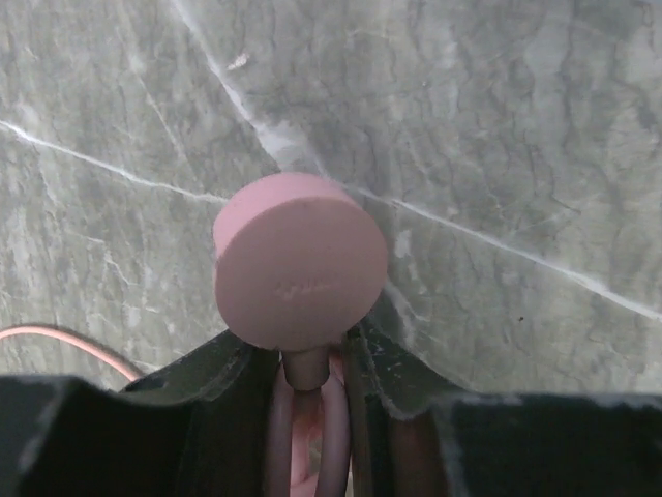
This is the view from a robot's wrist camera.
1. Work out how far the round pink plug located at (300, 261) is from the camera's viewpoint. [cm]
Its depth is about 8.7 cm.
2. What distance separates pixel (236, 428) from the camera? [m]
0.079 m, roughly.
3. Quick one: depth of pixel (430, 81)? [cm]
It's about 13.5 cm away.
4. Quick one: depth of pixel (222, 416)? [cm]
Close to 7.0 cm.
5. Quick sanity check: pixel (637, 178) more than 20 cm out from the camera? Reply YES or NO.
NO
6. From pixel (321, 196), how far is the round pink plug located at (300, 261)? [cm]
The distance is about 1.3 cm.
